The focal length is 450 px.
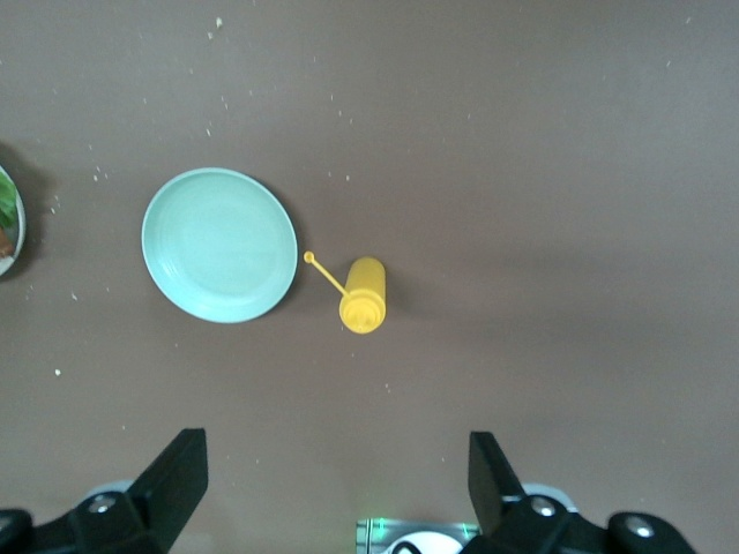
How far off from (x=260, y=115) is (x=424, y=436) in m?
0.499

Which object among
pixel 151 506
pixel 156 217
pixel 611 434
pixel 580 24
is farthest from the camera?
pixel 611 434

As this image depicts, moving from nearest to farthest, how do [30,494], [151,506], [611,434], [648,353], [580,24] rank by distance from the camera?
[151,506] < [580,24] < [648,353] < [611,434] < [30,494]

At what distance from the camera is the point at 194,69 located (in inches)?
20.74

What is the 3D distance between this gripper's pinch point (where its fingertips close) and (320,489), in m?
0.605

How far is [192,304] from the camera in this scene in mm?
594

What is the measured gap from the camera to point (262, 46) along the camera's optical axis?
517 millimetres

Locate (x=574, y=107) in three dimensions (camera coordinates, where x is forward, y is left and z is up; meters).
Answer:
(0.527, -0.240, 0.203)

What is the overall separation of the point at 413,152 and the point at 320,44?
16.5cm

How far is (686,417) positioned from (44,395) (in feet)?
3.111

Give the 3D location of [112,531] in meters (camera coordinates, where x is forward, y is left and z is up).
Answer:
(0.096, 0.056, -0.055)

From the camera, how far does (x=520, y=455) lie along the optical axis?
2.198 feet

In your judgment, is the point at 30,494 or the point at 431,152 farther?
the point at 30,494

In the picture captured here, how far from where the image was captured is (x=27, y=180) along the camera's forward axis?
571mm

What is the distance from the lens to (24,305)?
2.041ft

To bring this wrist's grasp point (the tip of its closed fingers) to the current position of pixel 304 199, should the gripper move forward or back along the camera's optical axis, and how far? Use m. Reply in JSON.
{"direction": "forward", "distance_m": 0.404}

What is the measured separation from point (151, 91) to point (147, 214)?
147 millimetres

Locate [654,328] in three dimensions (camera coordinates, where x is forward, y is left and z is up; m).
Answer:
(0.604, -0.384, -0.067)

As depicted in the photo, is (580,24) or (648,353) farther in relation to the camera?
(648,353)

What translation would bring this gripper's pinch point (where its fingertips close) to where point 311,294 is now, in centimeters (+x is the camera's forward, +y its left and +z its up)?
(44.1, 7.2, 3.8)

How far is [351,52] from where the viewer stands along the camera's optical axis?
1.695 feet

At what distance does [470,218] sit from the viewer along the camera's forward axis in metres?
0.567

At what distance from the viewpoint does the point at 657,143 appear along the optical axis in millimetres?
536

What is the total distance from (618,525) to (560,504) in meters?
0.012

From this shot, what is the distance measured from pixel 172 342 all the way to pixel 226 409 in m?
0.127

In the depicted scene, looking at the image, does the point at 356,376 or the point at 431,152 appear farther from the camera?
the point at 356,376

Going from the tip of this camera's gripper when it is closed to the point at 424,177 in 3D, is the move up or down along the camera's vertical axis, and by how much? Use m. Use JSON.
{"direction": "up", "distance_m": 0.186}
